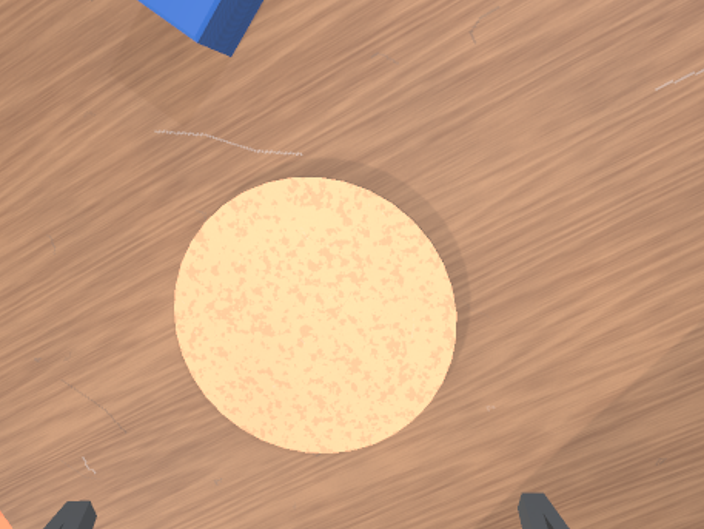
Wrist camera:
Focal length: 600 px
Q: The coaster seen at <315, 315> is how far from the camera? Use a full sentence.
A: The depth of the coaster seen at <315, 315> is 0.204 meters.
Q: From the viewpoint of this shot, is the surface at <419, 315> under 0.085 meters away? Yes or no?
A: no
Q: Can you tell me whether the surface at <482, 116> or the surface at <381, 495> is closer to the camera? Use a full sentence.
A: In the depth comparison of the surface at <482, 116> and the surface at <381, 495>, the closer one is the surface at <482, 116>.
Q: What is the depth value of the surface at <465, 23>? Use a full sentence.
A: The surface at <465, 23> is at a depth of 0.183 meters.
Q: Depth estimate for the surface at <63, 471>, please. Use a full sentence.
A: In this image, the depth of the surface at <63, 471> is roughly 0.236 meters.
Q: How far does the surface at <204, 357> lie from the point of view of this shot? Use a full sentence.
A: The surface at <204, 357> has a depth from the camera of 0.213 meters.
